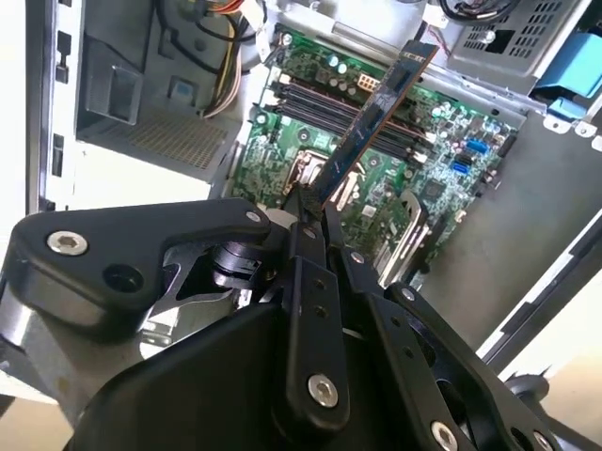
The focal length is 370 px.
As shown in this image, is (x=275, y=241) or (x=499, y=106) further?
(x=499, y=106)

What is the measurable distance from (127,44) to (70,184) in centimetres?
12.2

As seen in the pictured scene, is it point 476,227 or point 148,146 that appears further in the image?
point 476,227

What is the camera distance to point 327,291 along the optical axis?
9.1 centimetres

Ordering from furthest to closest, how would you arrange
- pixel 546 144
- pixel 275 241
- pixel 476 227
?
pixel 476 227
pixel 546 144
pixel 275 241

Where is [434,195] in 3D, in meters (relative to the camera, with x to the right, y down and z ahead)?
(0.141, -0.030, 0.392)

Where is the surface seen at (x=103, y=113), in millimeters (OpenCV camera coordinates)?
(-112, -64, 210)

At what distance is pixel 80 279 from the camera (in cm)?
6.2

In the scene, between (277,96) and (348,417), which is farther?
(277,96)

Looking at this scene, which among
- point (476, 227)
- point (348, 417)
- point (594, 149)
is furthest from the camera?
point (476, 227)

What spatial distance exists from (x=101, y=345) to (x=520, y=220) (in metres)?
0.348

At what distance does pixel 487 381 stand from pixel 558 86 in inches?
7.66

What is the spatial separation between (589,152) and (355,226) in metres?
0.213

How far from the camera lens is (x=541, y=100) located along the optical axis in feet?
0.709

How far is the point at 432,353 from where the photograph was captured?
0.100 meters

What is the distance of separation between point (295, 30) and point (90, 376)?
0.328 metres

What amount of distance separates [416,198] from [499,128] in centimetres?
10.7

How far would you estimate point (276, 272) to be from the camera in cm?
11.3

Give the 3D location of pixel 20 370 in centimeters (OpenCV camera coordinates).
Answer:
(-5.6, 2.9, 7.3)

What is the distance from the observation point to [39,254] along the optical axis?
0.205 ft

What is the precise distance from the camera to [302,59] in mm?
326

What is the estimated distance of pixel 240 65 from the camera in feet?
1.094

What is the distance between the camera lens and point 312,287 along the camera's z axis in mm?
89
